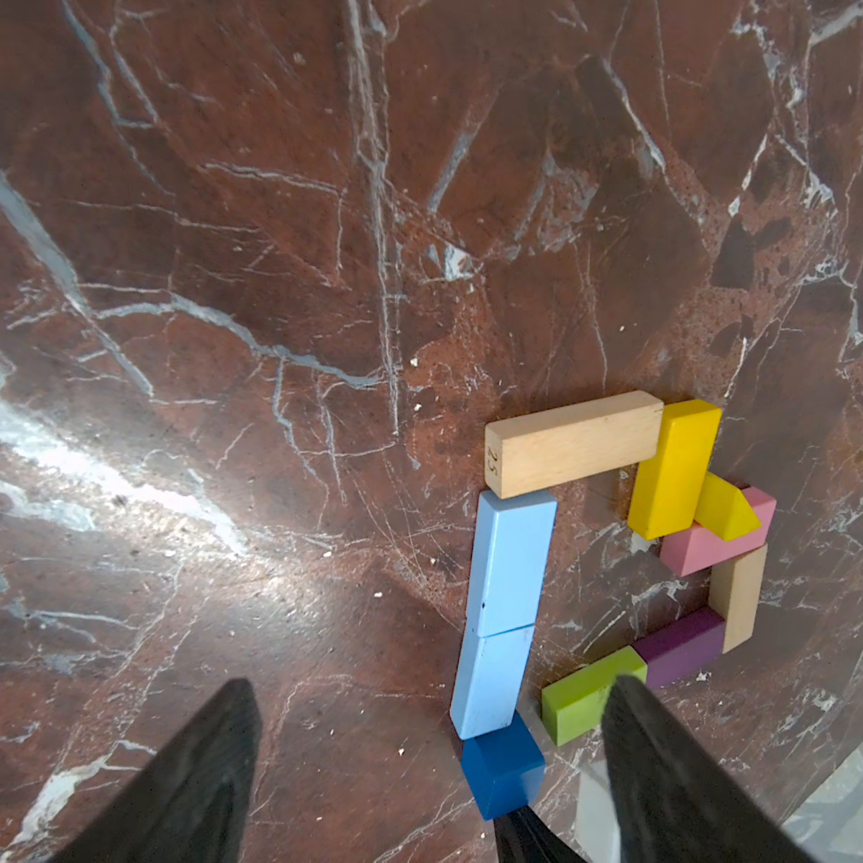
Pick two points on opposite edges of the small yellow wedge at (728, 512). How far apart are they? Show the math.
Real size ~ 3.0 cm
Endpoints: (700, 494), (755, 530)
Size in the image = sqrt((755 - 700)**2 + (530 - 494)**2) = 66 px
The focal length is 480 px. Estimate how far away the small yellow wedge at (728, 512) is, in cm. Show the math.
Depth = focal length * real size / size in the image = 480 * 3.0 / 66 = 21.8 cm
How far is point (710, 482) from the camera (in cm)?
23.1
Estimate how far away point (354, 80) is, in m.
0.129
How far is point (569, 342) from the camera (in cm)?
18.8
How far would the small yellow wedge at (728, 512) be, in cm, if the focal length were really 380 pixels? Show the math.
Depth = focal length * real size / size in the image = 380 * 3.0 / 66 = 17.3 cm
